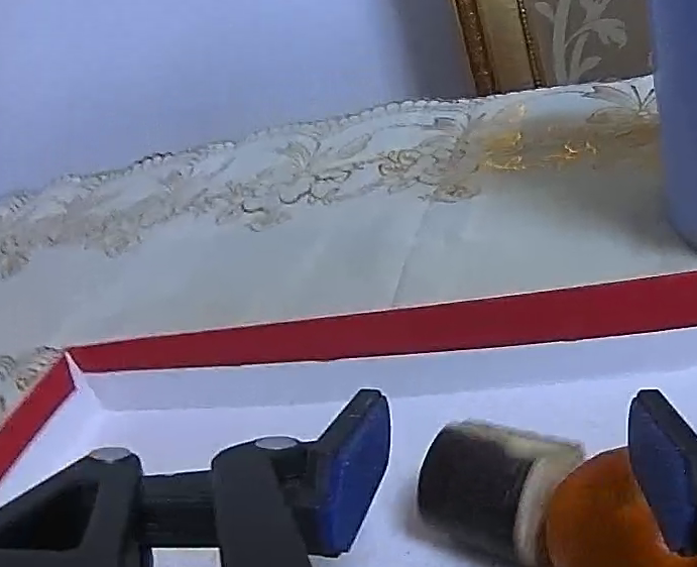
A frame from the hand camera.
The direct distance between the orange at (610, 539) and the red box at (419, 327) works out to 11.4 centimetres.
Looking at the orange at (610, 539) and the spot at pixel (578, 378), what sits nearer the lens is the orange at (610, 539).
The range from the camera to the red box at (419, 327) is 24.6 centimetres.
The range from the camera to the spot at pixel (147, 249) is 45.9 centimetres.
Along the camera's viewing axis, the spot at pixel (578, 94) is 46.5 centimetres out.
